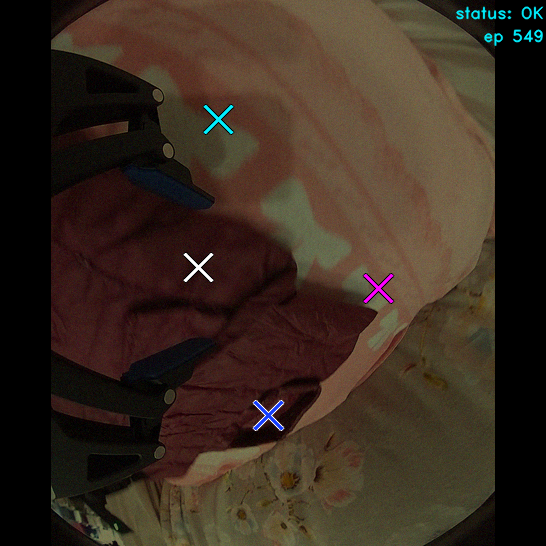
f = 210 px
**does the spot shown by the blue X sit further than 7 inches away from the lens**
Yes

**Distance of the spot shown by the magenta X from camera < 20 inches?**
Yes

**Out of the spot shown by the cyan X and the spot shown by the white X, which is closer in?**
The spot shown by the cyan X

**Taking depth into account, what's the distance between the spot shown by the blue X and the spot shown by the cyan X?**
Around 17.9 inches

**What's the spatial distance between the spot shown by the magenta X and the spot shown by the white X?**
Around 10.1 inches

